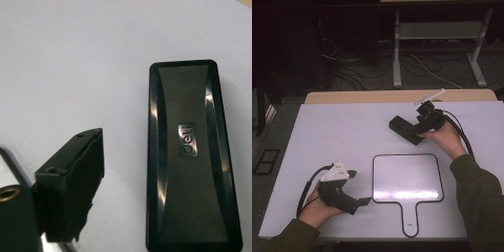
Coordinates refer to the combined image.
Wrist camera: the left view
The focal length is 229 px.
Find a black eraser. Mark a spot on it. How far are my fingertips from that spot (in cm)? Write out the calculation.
Where the fingertips would meet: pixel (178, 139), depth ≈ 11.2 cm
Black eraser: pixel (190, 158), depth ≈ 13.3 cm
Forward = object depth - fingertip depth = 13.3 - 11.2 = 2.1 cm
Right of the fingertips ≈ 0.9 cm
Down from the fingertips ≈ 1.2 cm
Total distance = √(forward² + right² + down²) = √(2.1² + 0.9² + 1.2²) = 2.6 cm
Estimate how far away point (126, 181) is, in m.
0.157
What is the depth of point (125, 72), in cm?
19.9
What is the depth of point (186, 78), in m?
0.158
